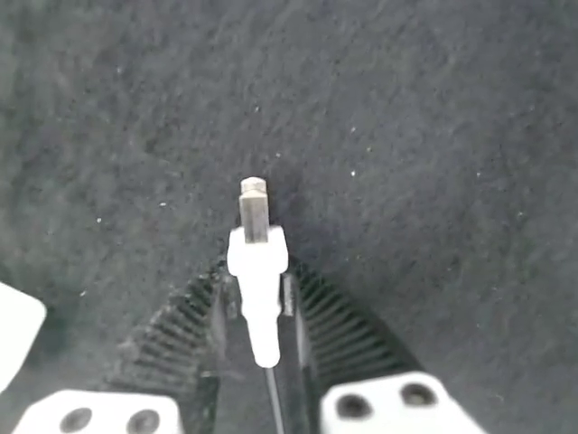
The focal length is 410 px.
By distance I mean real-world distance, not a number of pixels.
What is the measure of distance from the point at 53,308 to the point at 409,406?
0.321ft

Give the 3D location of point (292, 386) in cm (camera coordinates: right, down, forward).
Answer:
(0.3, 5.7, 13.3)

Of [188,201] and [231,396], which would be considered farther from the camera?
[231,396]

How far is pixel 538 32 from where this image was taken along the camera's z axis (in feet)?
0.354

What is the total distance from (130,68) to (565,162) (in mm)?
123

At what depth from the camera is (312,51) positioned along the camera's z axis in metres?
0.103

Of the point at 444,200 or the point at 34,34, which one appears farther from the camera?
the point at 444,200

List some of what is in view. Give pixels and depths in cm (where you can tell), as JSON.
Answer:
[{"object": "white block", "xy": [13, 330]}, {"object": "white two-prong plug", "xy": [255, 262], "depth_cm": 11.1}]

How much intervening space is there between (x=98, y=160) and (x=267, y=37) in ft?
0.173

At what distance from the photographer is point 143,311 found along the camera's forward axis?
12.0 cm

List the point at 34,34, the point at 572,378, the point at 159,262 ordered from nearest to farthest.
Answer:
1. the point at 34,34
2. the point at 159,262
3. the point at 572,378

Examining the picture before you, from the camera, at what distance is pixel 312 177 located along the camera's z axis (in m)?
0.113

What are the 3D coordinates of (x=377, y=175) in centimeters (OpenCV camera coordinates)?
(2.6, -1.0, 11.5)

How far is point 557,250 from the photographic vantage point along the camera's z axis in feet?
0.427

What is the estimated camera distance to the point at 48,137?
0.103 meters

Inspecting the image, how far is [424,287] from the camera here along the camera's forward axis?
12.7cm

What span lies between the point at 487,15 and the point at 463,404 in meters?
0.125

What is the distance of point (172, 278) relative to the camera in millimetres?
118
